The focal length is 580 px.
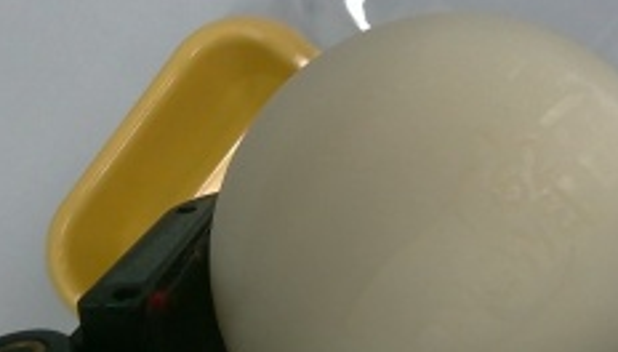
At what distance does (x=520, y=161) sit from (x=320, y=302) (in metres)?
0.030

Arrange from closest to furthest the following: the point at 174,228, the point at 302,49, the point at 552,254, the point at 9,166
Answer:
1. the point at 552,254
2. the point at 174,228
3. the point at 302,49
4. the point at 9,166

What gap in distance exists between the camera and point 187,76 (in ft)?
0.505

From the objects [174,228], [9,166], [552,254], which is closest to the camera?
[552,254]

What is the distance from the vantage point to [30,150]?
0.207 m

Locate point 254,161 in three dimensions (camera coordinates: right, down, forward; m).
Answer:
(-0.007, -0.002, 0.080)

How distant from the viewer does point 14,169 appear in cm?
20.8

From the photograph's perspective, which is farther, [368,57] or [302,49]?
[302,49]

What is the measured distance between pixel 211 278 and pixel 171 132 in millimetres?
85

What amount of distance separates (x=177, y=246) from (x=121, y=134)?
80 millimetres

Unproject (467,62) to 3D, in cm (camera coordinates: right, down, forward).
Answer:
(2.0, -1.4, 7.1)

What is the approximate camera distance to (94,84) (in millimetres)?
202

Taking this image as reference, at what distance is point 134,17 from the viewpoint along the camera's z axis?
0.200 metres

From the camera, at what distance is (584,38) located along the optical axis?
0.164 m

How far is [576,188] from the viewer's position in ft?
0.215

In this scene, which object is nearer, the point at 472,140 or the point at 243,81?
the point at 472,140

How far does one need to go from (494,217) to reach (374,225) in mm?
14

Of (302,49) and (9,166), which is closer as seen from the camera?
(302,49)

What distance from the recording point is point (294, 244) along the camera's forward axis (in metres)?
0.073

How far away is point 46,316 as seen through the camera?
20.2cm

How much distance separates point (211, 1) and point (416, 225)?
0.482 feet

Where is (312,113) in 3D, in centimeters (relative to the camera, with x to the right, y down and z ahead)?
(0.1, -0.8, 7.6)
